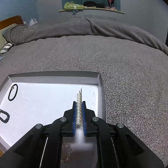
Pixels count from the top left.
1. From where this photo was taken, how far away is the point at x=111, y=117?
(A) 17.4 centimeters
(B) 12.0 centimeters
B
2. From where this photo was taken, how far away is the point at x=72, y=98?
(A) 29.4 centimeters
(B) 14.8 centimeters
B
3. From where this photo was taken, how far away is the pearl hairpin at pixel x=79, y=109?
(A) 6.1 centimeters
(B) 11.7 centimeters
B
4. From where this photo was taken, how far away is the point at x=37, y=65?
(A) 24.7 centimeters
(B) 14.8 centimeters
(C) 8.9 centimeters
A
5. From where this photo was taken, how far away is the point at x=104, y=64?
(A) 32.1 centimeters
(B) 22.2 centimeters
B
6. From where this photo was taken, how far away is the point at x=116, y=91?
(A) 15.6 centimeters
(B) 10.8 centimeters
A
